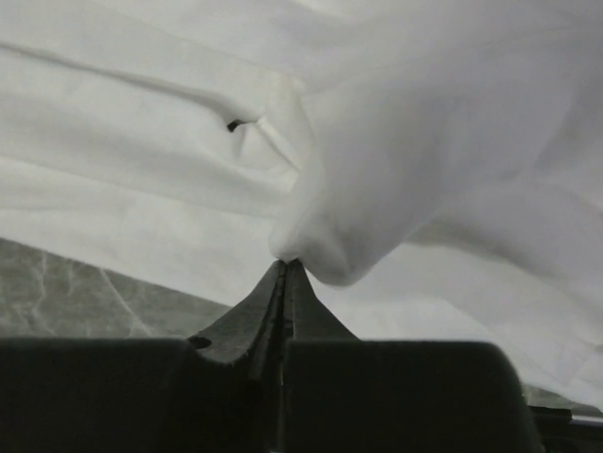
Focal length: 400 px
What distance separates the white t-shirt seen at column 404, row 134 from the point at column 215, row 6? (in cm) Round it. Digits only.
7

What distance separates the point at column 380, row 4 from the point at column 255, row 98? (in cm) Round it. Digits only.
5

What distance separates the point at column 265, row 295 from the point at column 507, row 257? (in cm) Round it. Digits only.
11

What distance separates the point at column 361, row 185 from the point at column 65, row 99? (in cm) Round it. Digits only.
11

Give me the range from the camera to the white t-shirt seen at column 404, row 134. (in cm) Round it. Digits only.
13

How far does the point at column 361, row 185 lie from the point of view of this shot? (in cm) Round it. Digits only.
14

